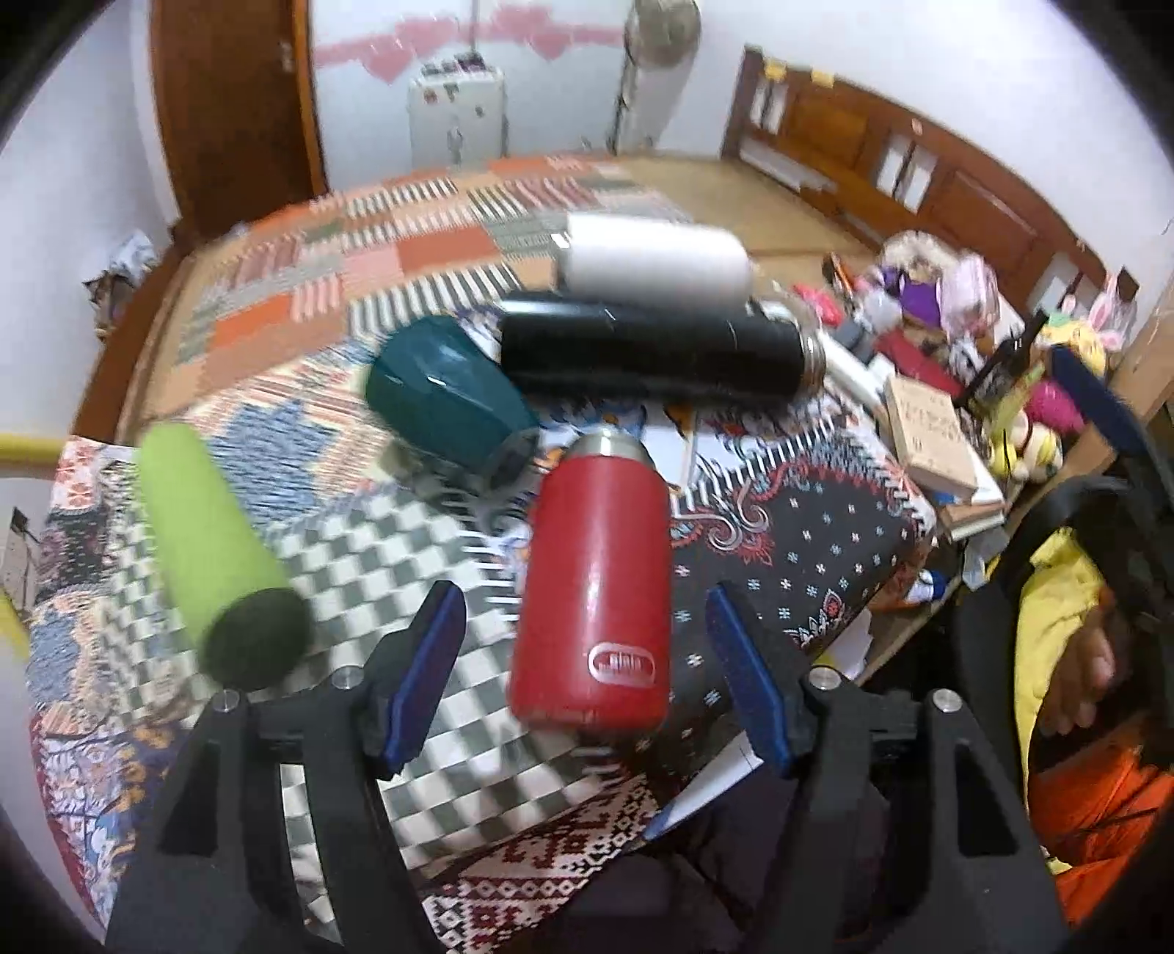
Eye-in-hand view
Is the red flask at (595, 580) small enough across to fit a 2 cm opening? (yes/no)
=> no
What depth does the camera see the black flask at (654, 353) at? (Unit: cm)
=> approximately 25.4 cm
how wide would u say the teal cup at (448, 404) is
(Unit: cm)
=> approximately 6.0 cm
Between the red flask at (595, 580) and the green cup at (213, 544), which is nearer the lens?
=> the red flask
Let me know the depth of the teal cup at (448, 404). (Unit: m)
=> approximately 0.204 m
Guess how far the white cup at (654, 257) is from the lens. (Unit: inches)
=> approximately 10.8 in
